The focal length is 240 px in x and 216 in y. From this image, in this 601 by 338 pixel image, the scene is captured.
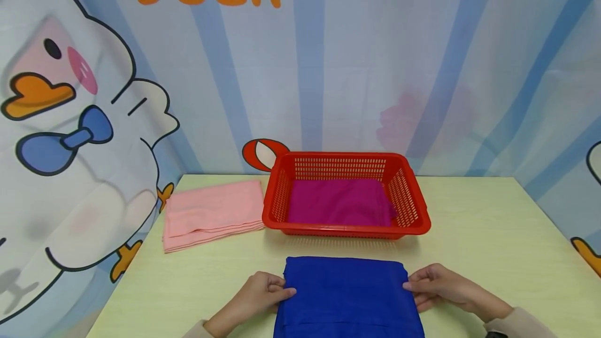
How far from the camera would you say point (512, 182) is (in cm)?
68.5

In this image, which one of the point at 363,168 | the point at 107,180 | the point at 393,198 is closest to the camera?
the point at 107,180

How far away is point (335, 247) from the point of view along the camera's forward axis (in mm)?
571

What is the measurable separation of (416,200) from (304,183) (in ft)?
0.94

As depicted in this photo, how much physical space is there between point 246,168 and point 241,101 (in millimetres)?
252

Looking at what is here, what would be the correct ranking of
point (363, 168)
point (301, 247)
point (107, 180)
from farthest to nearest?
1. point (363, 168)
2. point (301, 247)
3. point (107, 180)

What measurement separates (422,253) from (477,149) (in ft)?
1.15

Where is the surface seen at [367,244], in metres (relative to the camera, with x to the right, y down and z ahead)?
(0.156, 0.198, 0.577)

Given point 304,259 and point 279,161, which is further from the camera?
point 279,161

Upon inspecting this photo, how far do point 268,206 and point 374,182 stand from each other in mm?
308

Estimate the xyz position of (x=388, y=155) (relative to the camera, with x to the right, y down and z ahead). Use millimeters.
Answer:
(232, -40, 649)

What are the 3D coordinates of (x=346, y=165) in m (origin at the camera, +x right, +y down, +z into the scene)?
(0.132, -0.012, 0.705)

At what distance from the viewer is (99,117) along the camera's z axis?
448 millimetres

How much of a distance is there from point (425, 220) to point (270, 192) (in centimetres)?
33.6

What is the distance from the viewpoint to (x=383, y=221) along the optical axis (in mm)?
576

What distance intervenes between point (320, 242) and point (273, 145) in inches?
11.96

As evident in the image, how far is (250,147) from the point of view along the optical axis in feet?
2.23

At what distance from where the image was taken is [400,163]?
2.064ft

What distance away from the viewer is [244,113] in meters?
0.60

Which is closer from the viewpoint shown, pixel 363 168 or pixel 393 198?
pixel 393 198

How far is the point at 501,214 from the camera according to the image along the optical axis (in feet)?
1.97

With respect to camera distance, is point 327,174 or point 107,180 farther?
point 327,174

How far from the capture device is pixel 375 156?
662 millimetres
